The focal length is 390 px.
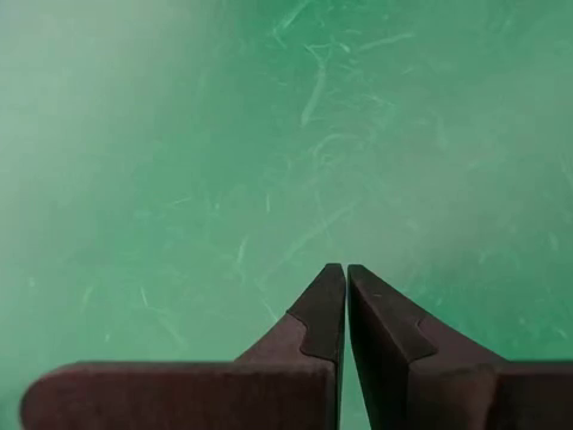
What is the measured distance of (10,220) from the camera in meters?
0.278

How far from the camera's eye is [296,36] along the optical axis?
23.3 centimetres

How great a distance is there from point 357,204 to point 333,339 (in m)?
0.143

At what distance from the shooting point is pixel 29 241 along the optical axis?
26.9cm

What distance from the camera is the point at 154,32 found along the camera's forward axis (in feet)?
0.881

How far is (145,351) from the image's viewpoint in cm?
22.6

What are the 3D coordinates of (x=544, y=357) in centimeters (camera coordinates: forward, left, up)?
(16.3, -11.5, -6.4)

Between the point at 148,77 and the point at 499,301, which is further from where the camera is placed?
the point at 148,77

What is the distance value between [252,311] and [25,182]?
19.4 centimetres

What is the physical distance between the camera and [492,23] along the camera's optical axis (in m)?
0.197

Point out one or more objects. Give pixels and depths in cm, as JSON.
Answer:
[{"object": "scuffed matt green mat", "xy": [281, 142], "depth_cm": 22.3}]

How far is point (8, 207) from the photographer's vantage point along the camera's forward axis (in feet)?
0.921

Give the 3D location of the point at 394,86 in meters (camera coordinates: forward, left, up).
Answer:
(0.208, -0.059, 0.070)

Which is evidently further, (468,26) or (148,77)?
(148,77)

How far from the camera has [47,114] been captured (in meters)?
0.286

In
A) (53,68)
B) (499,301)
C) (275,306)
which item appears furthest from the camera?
(53,68)

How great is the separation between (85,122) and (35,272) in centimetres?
10.6

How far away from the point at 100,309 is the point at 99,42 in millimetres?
187
